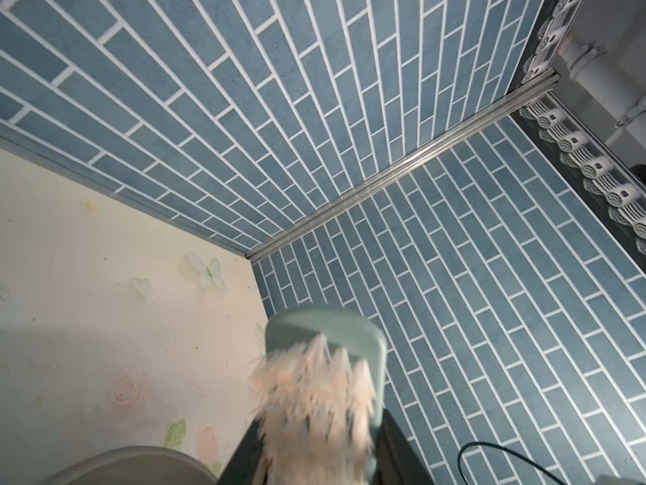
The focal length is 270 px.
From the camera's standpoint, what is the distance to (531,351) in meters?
0.589

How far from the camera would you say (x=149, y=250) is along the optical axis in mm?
483

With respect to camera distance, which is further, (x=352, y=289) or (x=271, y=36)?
(x=352, y=289)

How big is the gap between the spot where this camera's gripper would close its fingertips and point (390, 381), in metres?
0.653

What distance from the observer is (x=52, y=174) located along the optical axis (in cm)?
38.9

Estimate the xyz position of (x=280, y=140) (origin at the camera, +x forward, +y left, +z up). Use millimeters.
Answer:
(553, 85, 187)

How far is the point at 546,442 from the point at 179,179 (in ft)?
2.947

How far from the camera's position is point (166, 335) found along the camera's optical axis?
42.9 cm

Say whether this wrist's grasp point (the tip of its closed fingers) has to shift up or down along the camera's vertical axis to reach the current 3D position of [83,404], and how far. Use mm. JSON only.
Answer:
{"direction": "down", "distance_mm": 111}

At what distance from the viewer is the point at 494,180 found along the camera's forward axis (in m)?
0.713

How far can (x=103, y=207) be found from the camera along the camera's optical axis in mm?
438

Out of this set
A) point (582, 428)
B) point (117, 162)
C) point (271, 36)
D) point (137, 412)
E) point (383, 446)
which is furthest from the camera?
point (582, 428)

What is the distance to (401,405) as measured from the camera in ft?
2.098

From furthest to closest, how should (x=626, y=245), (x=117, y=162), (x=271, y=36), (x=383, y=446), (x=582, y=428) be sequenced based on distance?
(x=626, y=245)
(x=582, y=428)
(x=117, y=162)
(x=271, y=36)
(x=383, y=446)

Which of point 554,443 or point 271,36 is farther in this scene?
point 554,443

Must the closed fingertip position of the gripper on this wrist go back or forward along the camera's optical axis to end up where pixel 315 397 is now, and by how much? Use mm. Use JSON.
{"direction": "back", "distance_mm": 25}

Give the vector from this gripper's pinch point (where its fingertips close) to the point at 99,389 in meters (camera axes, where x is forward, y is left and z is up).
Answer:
(0.219, 0.264, -0.106)

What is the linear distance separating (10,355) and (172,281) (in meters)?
0.244

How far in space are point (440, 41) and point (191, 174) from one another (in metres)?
0.516

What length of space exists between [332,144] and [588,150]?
597 mm

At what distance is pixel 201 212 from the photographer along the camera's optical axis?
627 millimetres

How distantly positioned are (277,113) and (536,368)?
2.392ft

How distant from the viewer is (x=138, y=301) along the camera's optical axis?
0.414m

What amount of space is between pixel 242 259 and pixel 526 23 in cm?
81.1

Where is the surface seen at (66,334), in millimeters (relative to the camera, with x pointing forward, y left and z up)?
(308, 296, -99)

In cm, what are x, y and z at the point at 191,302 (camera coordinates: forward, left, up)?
(51.8, 25.3, -11.0)
